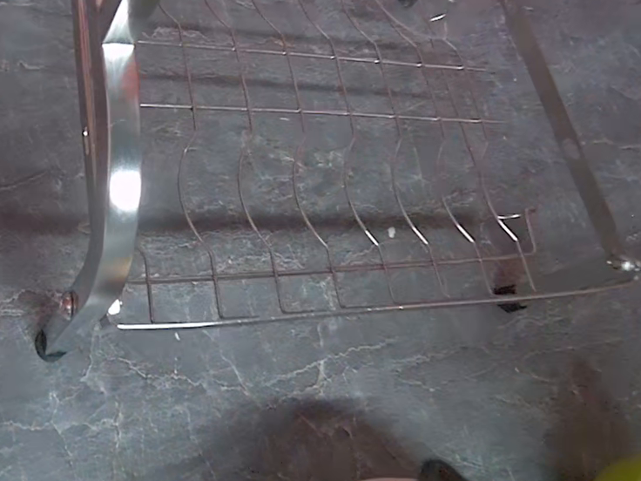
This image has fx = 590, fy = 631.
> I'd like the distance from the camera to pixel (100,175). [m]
Approximately 0.167 meters.
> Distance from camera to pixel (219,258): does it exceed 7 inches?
yep
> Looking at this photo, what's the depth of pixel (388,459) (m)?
Approximately 0.376 meters.
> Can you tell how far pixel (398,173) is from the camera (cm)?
Close to 44.8 centimeters.
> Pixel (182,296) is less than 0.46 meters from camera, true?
yep
